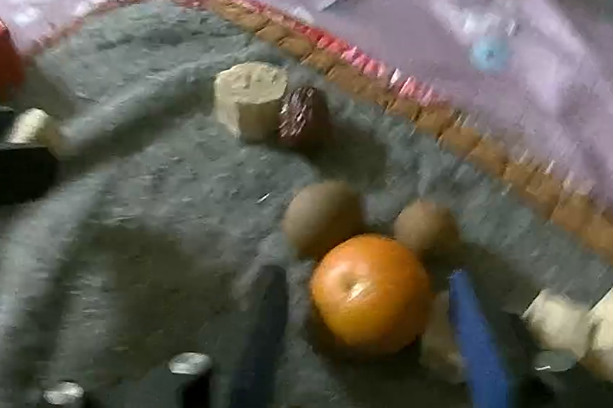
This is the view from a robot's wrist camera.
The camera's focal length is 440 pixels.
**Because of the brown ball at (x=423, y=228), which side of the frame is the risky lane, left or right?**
Right

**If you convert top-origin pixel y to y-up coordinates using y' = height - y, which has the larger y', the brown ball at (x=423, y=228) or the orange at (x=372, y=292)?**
The brown ball

